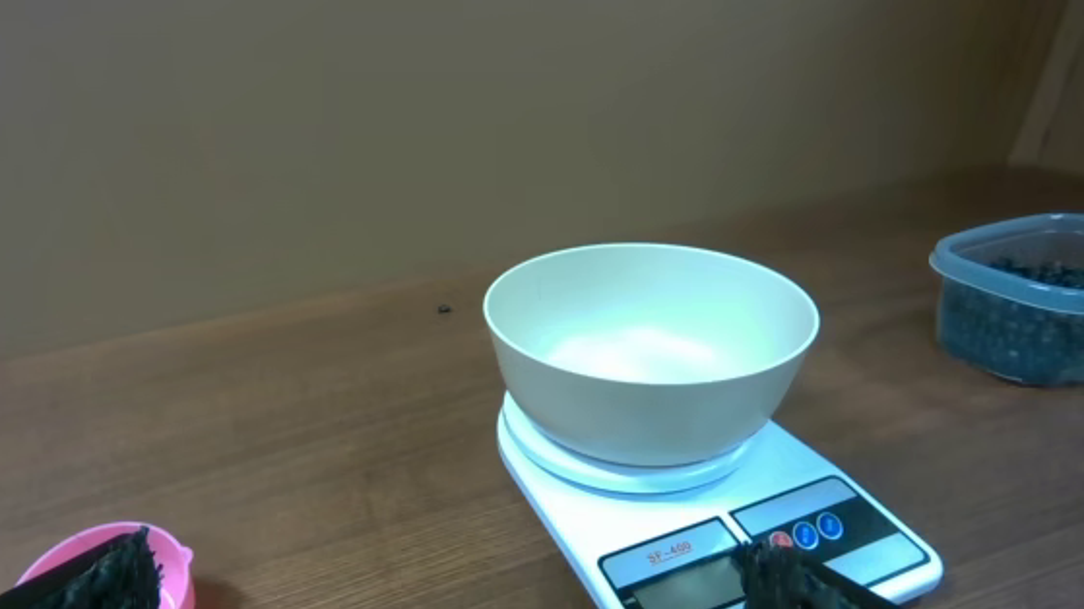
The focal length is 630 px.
Q: Teleop here, how wide is the bowl at [654, 336] so I can set the jaws, in mm? No need to be exact. Number only.
A: 136
Q: Which is farther away in this picture, the bowl at [654, 336] or the pink scoop?
A: bowl
Q: Please tell me the depth of the scale as seen from the camera. Answer in mm. No need to be exact. Number only.
A: 301
